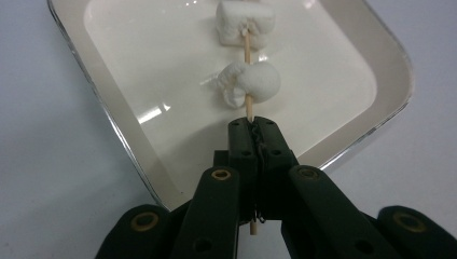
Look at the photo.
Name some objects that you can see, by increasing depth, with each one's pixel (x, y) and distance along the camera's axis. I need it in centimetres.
white marshmallow: [261, 81], 10.5 cm
white marshmallow: [233, 17], 11.9 cm
white tray: [153, 66], 12.4 cm

